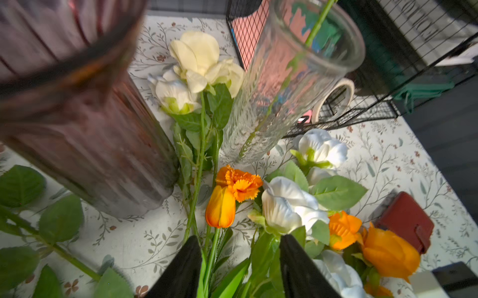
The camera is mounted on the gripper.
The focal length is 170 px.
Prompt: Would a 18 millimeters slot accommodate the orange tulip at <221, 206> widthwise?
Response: no

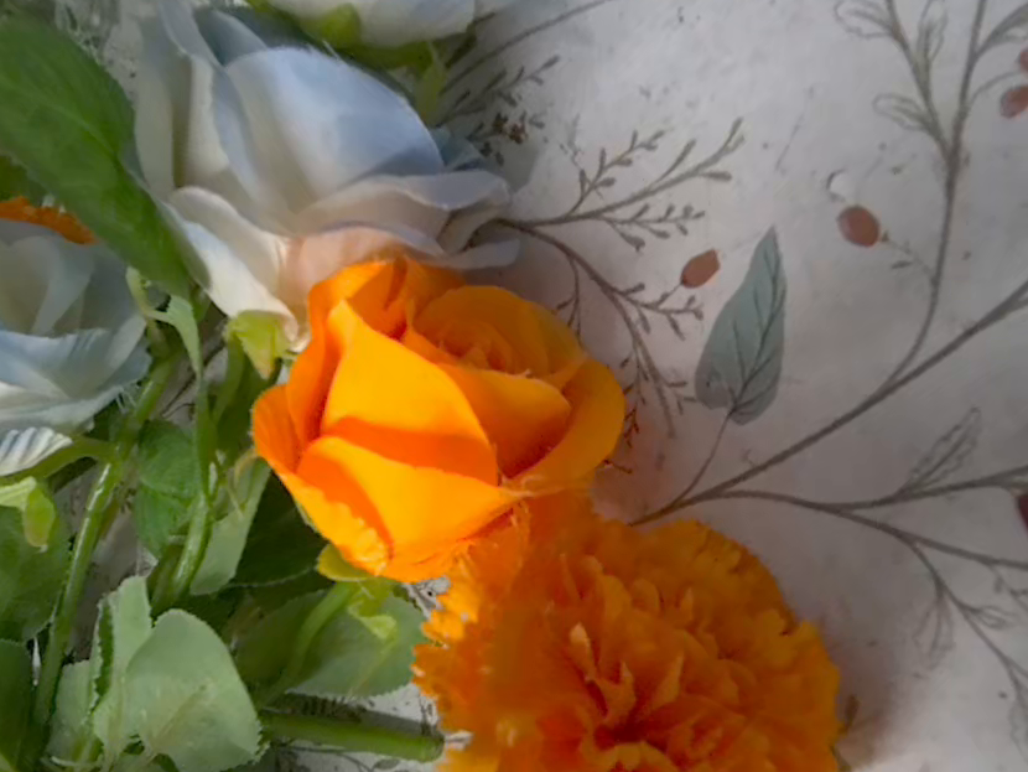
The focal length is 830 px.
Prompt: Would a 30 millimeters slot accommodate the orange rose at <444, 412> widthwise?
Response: no

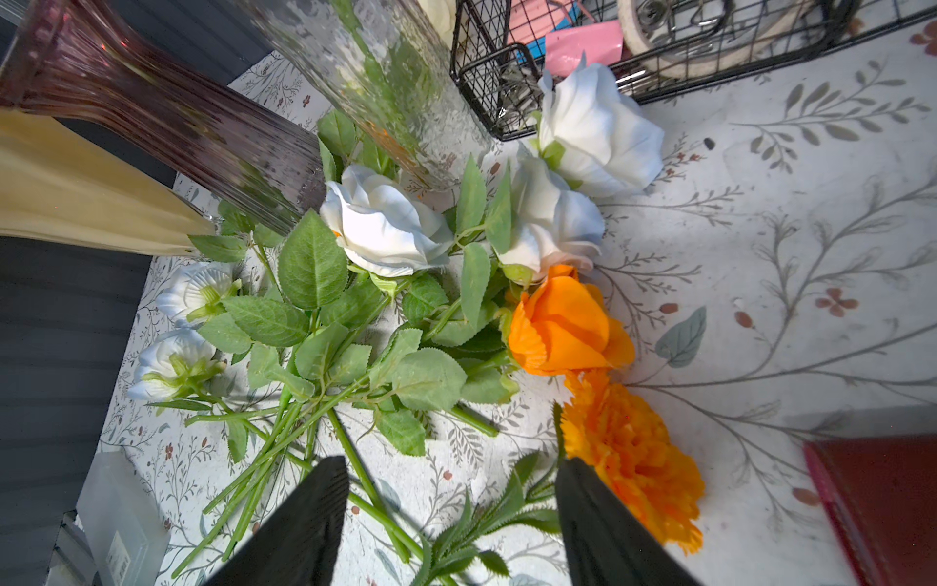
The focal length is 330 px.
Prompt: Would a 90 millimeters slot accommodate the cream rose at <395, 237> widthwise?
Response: yes

